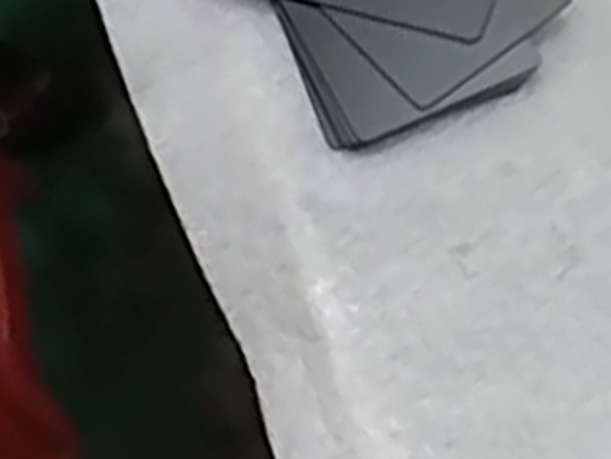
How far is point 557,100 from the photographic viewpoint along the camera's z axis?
33.0cm

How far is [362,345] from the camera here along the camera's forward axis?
314mm

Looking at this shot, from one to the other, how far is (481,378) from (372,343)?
0.093ft

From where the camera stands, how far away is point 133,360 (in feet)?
3.429

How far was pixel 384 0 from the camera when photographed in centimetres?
34.7

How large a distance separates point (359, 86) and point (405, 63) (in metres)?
0.014

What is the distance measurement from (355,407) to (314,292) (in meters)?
0.033

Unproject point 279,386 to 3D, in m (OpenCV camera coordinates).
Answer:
(-0.006, 0.039, 0.321)

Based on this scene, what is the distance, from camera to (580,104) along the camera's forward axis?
32.9cm

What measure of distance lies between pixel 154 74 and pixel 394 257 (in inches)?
3.49

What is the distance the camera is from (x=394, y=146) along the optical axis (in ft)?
1.084

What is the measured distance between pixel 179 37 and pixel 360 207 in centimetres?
7.5

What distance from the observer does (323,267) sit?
324 mm

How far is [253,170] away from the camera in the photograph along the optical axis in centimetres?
33.8

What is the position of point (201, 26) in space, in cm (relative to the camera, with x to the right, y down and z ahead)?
(-2.8, -5.6, 35.8)

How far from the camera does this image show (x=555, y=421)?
11.66 inches

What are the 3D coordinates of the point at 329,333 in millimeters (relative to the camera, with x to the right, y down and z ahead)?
(6, 26, 318)
